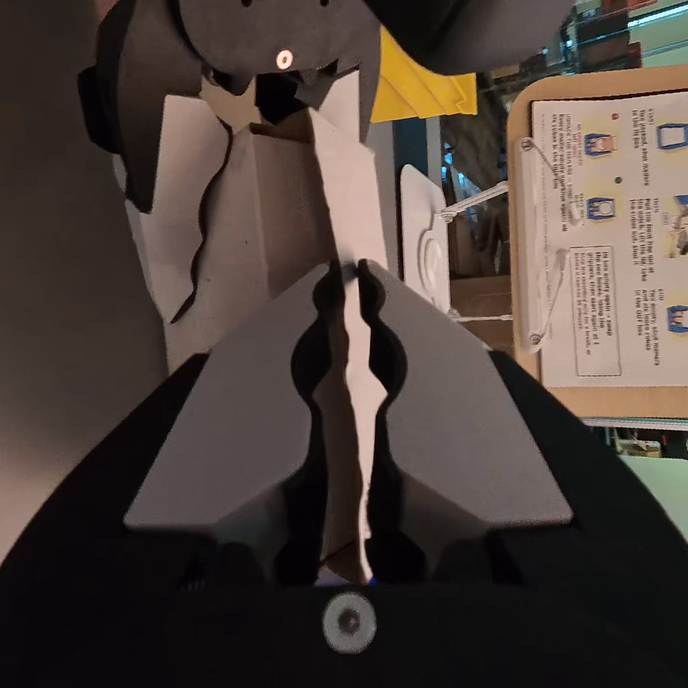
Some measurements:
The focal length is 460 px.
The scene depth at the spot at pixel (322, 73) is 0.17 meters.
From the spot at pixel (435, 24) to the spot at pixel (364, 554) it is 0.15 meters.
Comparing the spot at pixel (435, 24) and the spot at pixel (679, 319), the more distant object is the spot at pixel (679, 319).
Out of the spot at pixel (391, 111) and the spot at pixel (616, 510), closest to the camera is the spot at pixel (616, 510).
In the comparison between the spot at pixel (364, 554) and the spot at pixel (232, 15), the closer to the camera is the spot at pixel (232, 15).
Straight-line distance, the spot at pixel (391, 111) to the spot at pixel (232, 15): 0.32 meters.
